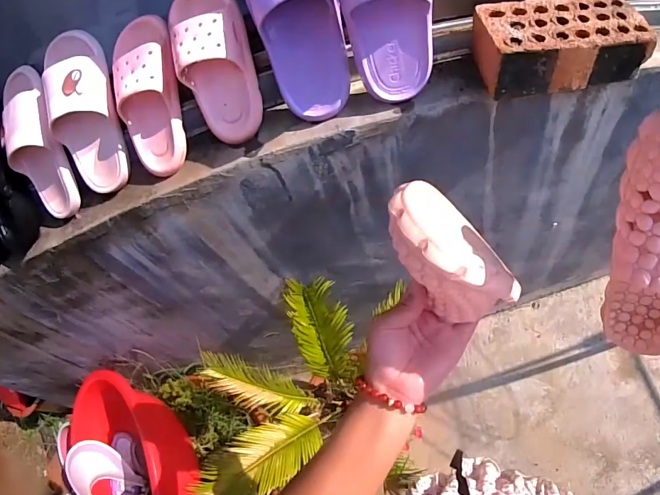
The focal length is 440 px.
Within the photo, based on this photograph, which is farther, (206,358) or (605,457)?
(605,457)

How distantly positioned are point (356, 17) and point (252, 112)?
0.186m

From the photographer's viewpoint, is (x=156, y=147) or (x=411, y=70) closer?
(x=411, y=70)

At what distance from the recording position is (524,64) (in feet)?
1.453

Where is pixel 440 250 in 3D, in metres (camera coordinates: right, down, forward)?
(0.069, 0.002, 0.270)

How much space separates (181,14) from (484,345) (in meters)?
1.322

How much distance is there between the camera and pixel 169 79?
53.3cm

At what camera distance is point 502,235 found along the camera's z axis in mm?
888

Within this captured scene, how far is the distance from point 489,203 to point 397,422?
51.7 cm

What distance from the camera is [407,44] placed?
18.83 inches

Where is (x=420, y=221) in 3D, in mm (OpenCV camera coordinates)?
(59, -17, 282)

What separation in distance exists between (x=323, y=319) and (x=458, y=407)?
0.672m

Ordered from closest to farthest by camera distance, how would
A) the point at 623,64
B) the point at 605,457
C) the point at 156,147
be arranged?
1. the point at 623,64
2. the point at 156,147
3. the point at 605,457

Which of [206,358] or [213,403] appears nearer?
[206,358]

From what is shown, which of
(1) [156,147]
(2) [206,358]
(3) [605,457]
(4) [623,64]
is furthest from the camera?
(3) [605,457]

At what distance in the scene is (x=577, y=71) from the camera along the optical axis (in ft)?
1.478

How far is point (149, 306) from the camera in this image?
0.892 m

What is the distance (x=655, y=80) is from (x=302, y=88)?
53.1 centimetres

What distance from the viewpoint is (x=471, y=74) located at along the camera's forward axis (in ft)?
1.729

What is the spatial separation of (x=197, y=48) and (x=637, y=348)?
0.585 metres

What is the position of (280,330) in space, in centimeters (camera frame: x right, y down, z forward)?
(-13.7, 21.1, 113.5)

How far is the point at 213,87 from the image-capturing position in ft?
1.770

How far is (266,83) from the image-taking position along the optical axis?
577mm
